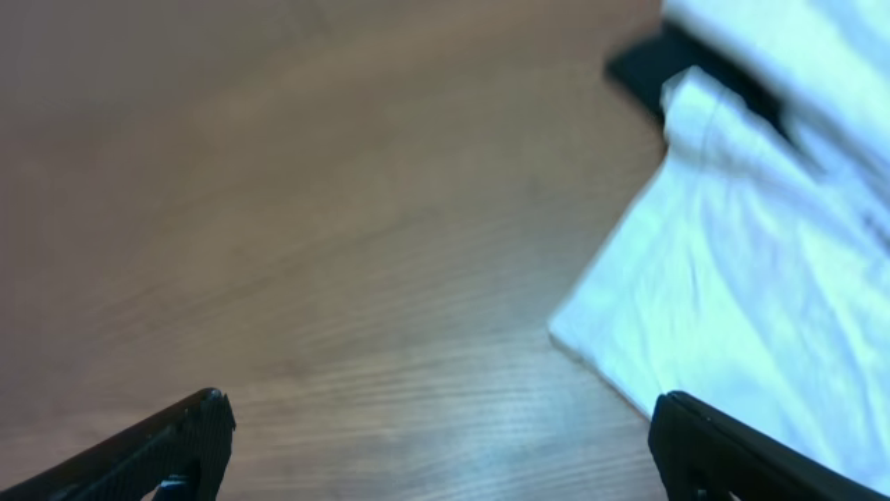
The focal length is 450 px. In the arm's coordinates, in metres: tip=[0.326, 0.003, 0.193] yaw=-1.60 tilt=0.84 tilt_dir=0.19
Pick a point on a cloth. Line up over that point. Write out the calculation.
Cloth: pixel (725, 306)
Spot straight below the gripper: (519, 428)
Error right in the image ≈ 0.128 m
Error up in the image ≈ 0.068 m
Image right, in the arm's axes = (cos(yaw), sin(yaw)) = (cos(-1.60), sin(-1.60)) = (-0.029, -1.000)
Image up, in the arm's axes = (-sin(yaw), cos(yaw)) = (1.000, -0.029)
Move = error right * image right + error up * image up = 0.128 * (-0.029, -1.000) + 0.068 * (1.000, -0.029) = (0.064, -0.130) m
New position = tip + move = (0.326, 0.003) + (0.064, -0.130) = (0.390, -0.127) m
Distance to move = sqrt(0.064^2 + (-0.130)^2) = 0.145 m
Lined up before moving (within 0.02 m)? 0.145 >= 0.02, so no
